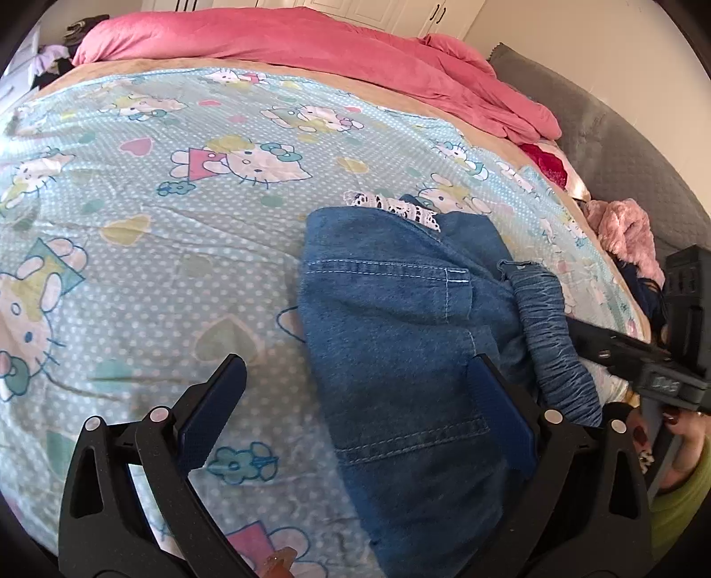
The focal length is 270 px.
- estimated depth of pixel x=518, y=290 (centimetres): 14.4
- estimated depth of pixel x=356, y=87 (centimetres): 48.4
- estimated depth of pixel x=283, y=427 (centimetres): 10.3
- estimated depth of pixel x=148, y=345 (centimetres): 9.7
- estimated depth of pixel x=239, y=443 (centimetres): 9.2
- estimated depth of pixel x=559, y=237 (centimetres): 39.6
